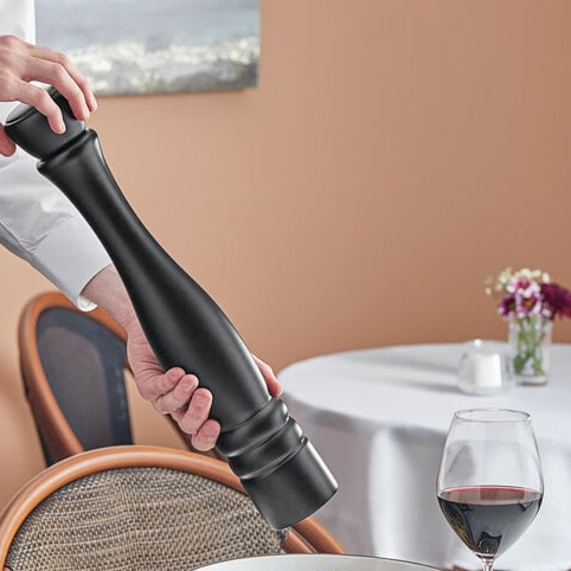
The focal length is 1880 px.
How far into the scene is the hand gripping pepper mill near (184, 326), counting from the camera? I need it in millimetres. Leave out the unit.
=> 1498
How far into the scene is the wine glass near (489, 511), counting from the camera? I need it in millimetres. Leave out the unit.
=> 1509
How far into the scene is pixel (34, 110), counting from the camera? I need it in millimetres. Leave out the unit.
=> 1480
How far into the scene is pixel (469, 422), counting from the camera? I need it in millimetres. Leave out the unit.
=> 1521
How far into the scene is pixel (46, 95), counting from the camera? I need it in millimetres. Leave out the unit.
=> 1466
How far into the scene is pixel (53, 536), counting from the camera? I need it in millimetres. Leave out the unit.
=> 2039
